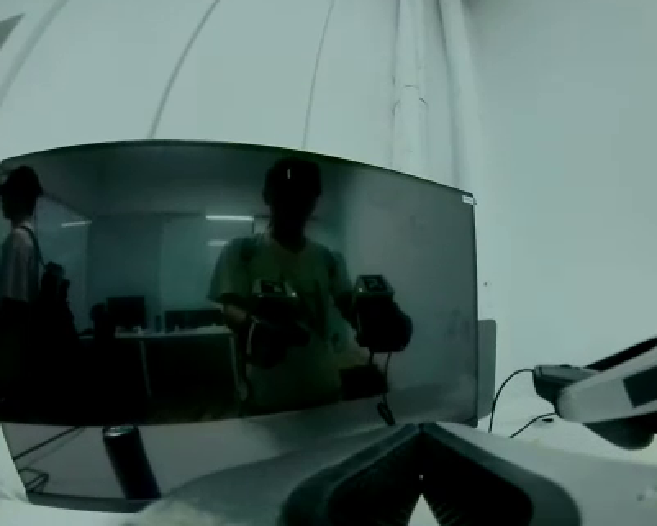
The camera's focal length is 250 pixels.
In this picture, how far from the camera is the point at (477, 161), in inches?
It's roughly 21.8 in from the lens.
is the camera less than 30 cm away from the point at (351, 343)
yes
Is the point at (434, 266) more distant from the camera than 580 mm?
no
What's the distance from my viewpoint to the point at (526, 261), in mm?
550 mm, roughly.
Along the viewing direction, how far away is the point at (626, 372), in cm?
I'd estimate 5.8 cm.
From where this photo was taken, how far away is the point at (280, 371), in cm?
Roughly 23.0 cm.
